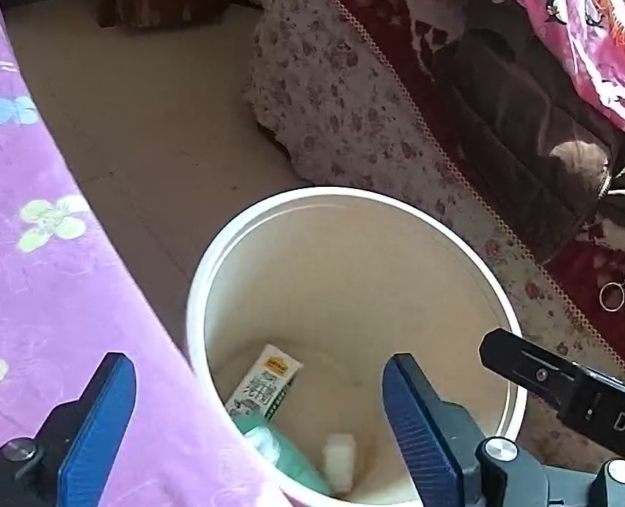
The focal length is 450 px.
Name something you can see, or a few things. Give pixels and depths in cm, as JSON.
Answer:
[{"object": "green packet", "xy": [283, 445], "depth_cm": 41.9}, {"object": "floral sofa", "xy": [403, 93], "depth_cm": 59.5}, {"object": "white bucket", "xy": [356, 350], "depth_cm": 51.7}, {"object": "milk carton", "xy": [264, 379], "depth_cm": 47.8}]

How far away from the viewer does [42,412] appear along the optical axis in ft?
0.433

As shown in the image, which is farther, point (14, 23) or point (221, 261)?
point (14, 23)

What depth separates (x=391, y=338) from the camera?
475 millimetres

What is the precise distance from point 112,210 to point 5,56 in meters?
0.504

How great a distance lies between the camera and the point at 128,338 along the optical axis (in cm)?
16.3

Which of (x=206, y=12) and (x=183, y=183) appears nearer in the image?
(x=183, y=183)

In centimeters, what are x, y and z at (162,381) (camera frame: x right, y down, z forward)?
(-5.5, 4.8, 15.7)

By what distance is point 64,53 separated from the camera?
1004 millimetres

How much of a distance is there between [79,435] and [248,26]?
150.5 centimetres

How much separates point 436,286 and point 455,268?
2.8 cm

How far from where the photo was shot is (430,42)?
0.543 meters

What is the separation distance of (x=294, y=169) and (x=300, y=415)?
0.554 metres

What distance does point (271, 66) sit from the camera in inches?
33.11

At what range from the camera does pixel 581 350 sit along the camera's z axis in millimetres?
502

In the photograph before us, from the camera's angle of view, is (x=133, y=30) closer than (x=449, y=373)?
No

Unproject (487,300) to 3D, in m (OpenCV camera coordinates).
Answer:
(0.152, 0.041, 0.368)

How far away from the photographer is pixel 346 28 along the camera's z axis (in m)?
0.636
